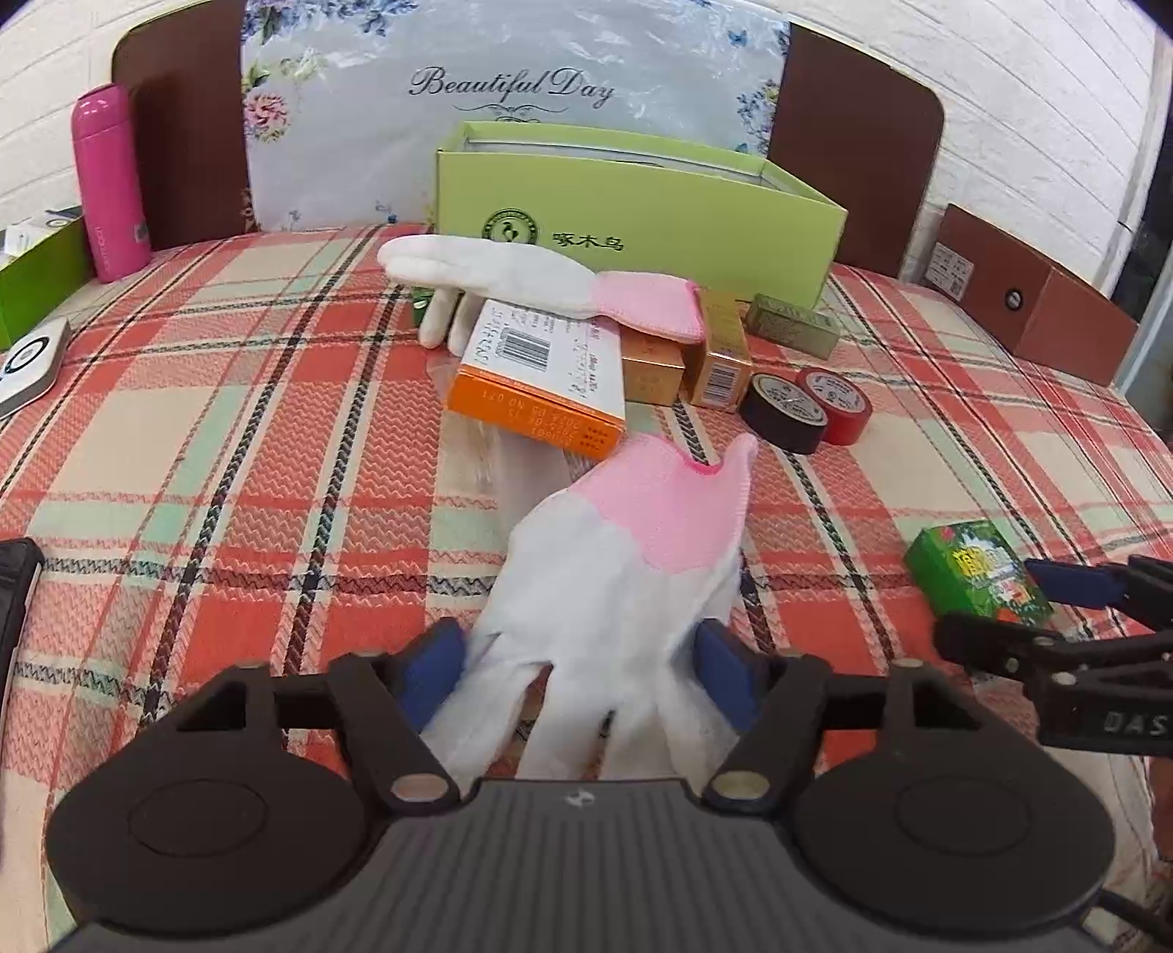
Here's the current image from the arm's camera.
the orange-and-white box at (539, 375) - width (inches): 2.6
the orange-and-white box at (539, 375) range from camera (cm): 20.3
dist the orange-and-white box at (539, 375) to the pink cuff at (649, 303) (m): 0.089
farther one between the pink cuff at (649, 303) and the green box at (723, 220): green box
